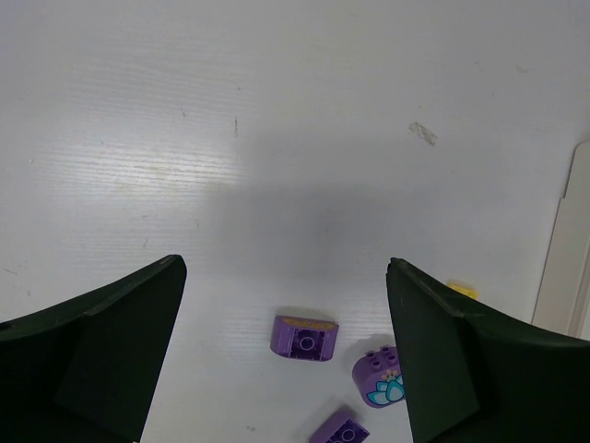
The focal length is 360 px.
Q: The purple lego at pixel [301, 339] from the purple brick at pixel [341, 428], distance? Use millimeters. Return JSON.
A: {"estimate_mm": 106}
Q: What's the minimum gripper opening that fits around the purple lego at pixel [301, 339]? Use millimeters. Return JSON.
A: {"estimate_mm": 36}
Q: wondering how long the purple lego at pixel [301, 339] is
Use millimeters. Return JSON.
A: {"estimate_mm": 59}
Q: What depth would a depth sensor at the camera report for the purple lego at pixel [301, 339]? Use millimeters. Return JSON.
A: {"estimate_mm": 335}
